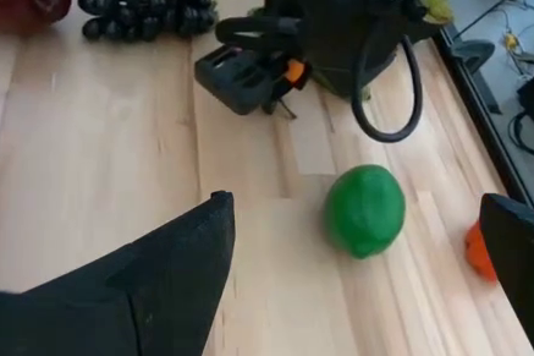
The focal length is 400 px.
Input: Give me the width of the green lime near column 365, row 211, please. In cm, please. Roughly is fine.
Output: 7 cm
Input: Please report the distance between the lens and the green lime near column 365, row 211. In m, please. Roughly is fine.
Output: 0.32 m
